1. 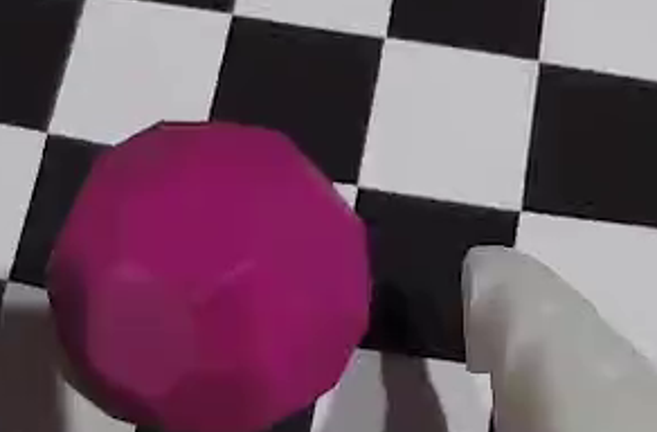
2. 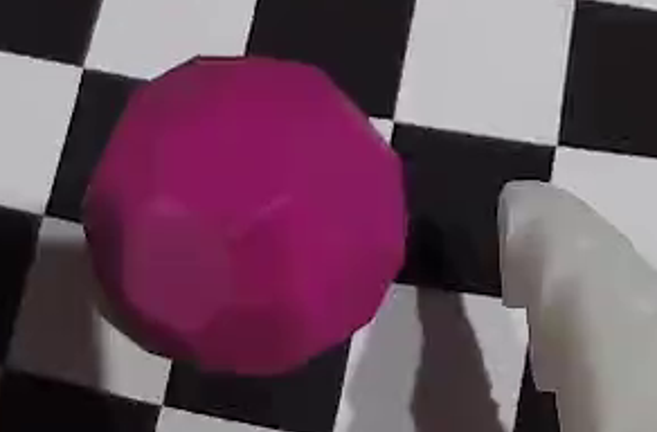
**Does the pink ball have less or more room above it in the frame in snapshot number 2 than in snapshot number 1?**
less

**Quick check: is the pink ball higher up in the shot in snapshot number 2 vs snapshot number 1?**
yes

